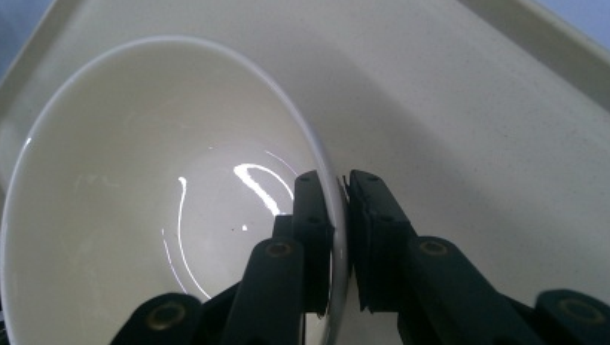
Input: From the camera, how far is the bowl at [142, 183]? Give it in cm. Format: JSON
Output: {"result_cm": 15.2}
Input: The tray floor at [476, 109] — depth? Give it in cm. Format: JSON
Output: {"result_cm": 12.1}
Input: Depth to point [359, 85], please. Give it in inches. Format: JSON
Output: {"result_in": 5.5}
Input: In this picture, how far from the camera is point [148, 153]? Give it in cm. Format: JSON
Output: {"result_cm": 14.5}
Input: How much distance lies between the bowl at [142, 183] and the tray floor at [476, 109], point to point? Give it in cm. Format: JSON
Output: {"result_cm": 14.8}
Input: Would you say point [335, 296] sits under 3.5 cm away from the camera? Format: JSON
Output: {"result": false}
